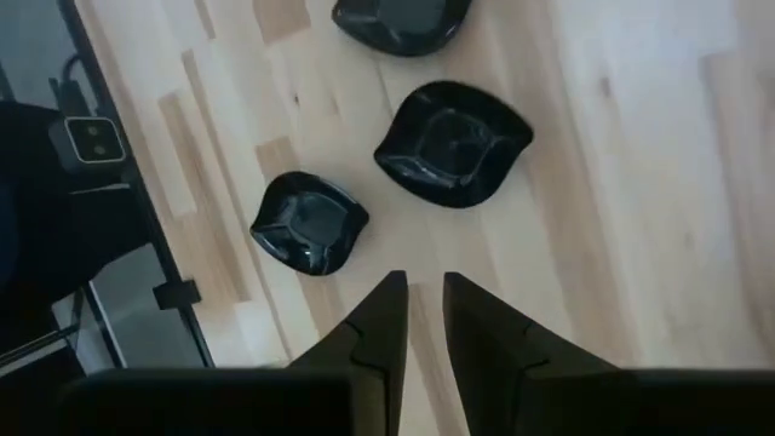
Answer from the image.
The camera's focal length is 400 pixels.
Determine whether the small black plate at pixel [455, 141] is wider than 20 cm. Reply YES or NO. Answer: NO.
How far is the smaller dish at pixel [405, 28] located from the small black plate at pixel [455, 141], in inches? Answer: That's roughly 3.4 in.
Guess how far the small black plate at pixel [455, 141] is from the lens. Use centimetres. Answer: Somewhere near 27.0 cm.
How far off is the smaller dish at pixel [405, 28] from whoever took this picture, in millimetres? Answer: Depth: 272 mm.
